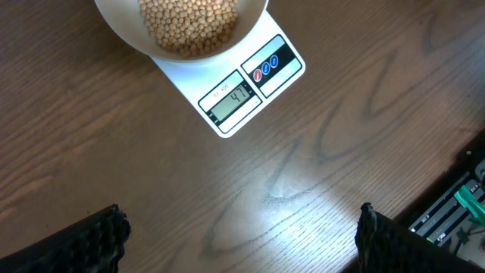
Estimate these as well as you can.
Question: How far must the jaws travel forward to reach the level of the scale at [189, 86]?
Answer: 23.4 cm

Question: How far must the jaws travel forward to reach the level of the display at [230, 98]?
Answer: 23.7 cm

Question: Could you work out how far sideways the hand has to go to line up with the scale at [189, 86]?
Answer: left by 6.8 cm

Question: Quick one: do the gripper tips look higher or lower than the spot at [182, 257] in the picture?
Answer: higher

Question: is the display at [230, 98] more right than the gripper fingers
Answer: no

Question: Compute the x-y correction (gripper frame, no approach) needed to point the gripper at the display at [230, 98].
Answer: left by 1.7 cm, then down by 2.5 cm

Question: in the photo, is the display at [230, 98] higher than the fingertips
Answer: yes

